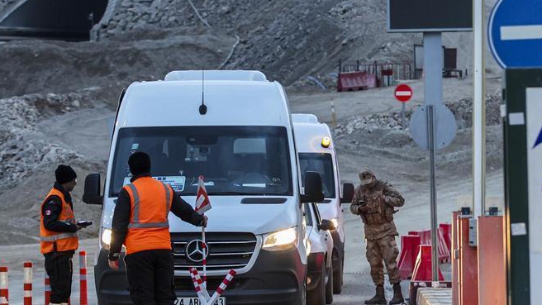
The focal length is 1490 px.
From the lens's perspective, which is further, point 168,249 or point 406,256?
point 406,256

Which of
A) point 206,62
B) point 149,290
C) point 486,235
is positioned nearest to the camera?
point 486,235

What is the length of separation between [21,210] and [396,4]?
75.7 ft

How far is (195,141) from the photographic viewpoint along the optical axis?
1607cm

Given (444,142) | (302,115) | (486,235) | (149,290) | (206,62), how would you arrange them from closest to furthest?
(486,235) → (149,290) → (444,142) → (302,115) → (206,62)

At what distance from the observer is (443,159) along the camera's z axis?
2004 inches

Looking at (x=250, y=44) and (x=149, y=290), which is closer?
(x=149, y=290)

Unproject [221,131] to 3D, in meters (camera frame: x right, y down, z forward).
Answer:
(-0.54, -0.23, 16.09)

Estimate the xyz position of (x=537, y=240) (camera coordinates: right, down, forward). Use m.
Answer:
(1.50, 0.49, 8.36)

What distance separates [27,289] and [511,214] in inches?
347

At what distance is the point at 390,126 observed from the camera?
54127mm

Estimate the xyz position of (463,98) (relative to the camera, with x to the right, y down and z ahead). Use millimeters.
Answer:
(7227, -2011, 55733)

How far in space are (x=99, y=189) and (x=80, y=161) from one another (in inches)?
1355

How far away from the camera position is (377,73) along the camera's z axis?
64459mm

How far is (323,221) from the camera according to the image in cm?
1871

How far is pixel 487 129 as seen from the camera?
2125 inches

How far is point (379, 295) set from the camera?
838 inches

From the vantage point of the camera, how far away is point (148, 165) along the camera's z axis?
45.4 feet

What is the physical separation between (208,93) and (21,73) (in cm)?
6266

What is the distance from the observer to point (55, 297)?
53.7ft

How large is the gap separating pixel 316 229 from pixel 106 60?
59.1 metres

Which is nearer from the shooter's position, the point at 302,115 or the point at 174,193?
the point at 174,193

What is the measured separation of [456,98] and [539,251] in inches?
1877
